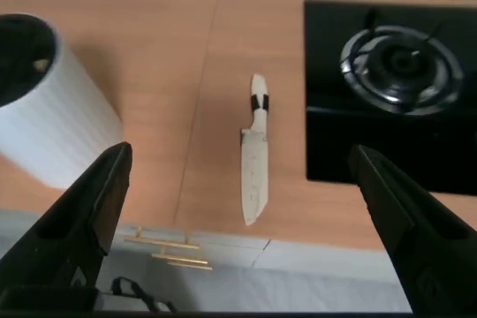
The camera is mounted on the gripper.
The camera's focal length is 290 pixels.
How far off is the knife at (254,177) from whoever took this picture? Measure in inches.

17.4 inches.

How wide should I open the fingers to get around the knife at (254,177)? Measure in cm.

4.2 centimetres.

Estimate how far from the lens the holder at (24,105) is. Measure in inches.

11.2 inches.

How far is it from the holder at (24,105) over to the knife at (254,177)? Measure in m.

0.304 metres.

